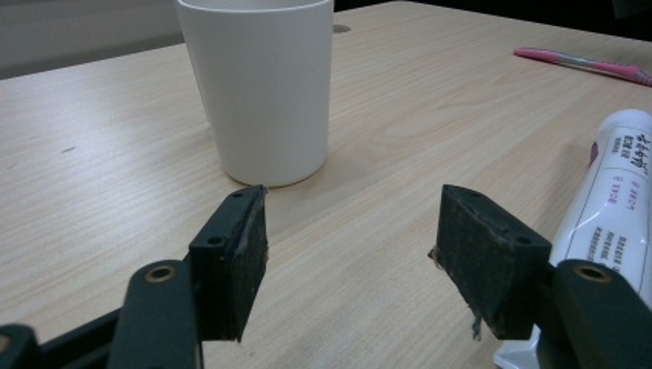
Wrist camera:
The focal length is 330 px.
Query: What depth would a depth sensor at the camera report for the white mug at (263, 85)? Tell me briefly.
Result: About 15.4cm.
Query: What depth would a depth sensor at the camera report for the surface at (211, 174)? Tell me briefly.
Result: About 20.9cm.
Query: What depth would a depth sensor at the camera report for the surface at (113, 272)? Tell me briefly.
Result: About 15.0cm.
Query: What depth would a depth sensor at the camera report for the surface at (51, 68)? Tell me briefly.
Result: About 122.7cm.
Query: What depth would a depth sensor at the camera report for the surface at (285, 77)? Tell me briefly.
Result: About 15.3cm.
